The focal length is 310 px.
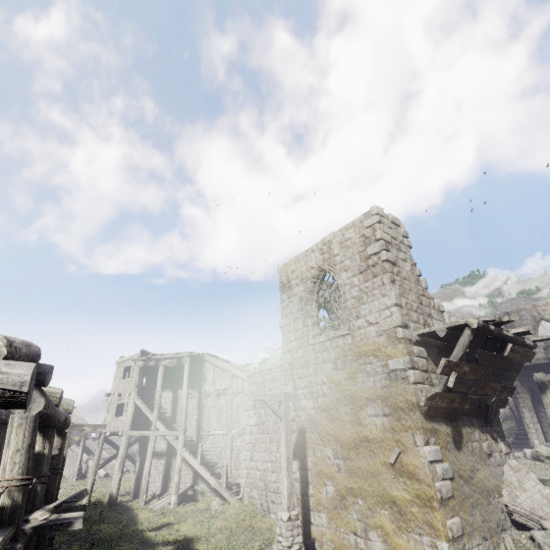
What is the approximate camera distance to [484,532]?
8.67 meters

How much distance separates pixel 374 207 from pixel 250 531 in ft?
47.4

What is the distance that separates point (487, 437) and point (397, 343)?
17.0ft

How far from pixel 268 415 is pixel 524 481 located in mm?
10352

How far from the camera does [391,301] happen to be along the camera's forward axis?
10506 millimetres

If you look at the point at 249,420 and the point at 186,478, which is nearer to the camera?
the point at 249,420

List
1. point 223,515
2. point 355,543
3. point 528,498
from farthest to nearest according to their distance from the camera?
point 223,515
point 528,498
point 355,543

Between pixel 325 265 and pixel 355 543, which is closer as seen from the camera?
pixel 355 543

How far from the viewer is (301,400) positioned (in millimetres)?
12610

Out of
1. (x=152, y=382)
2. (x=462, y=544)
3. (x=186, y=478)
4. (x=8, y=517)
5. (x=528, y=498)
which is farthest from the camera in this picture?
(x=152, y=382)

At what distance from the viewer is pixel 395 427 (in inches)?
364

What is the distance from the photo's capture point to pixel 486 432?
11012 millimetres

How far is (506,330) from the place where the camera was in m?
10.2

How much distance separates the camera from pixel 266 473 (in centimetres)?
1488

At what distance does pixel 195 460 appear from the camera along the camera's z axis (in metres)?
20.3

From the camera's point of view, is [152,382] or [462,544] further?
[152,382]

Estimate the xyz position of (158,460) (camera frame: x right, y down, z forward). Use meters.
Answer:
(-8.76, 14.00, 23.00)

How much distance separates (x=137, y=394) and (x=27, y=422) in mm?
20339

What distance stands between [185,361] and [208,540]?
12.4 m

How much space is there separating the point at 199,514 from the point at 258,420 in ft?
23.5

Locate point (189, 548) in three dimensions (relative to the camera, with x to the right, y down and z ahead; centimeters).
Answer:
(-350, 1119, 1231)

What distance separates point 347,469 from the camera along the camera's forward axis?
33.3 feet

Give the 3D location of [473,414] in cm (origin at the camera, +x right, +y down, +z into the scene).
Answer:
(692, 490, 1079)
